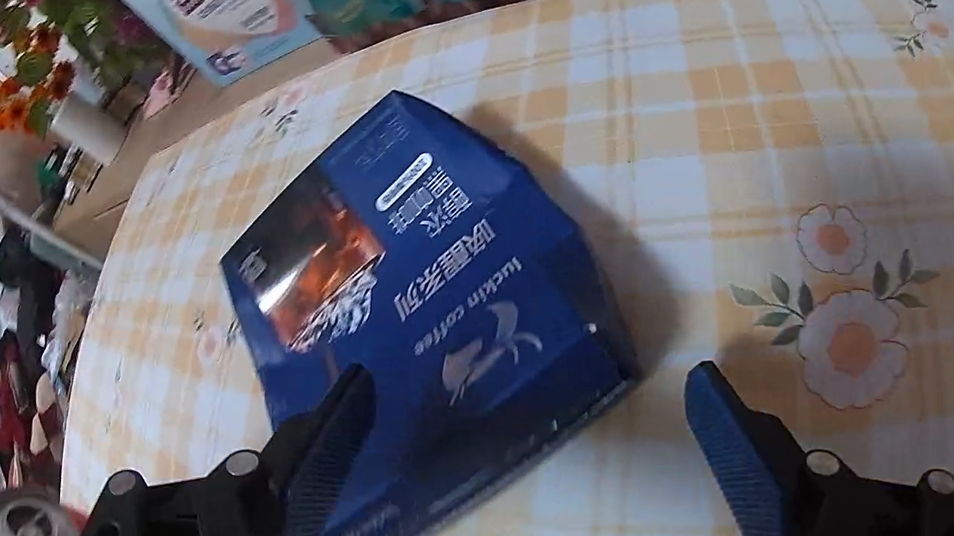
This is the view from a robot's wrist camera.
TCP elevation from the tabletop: 0.02 metres
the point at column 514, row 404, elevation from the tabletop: 0.04 metres
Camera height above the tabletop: 0.15 metres
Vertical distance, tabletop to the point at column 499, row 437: 0.04 metres
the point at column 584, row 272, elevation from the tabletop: 0.03 metres
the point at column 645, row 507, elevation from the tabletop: 0.00 metres
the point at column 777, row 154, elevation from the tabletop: 0.00 metres
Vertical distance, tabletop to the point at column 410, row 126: 0.03 metres
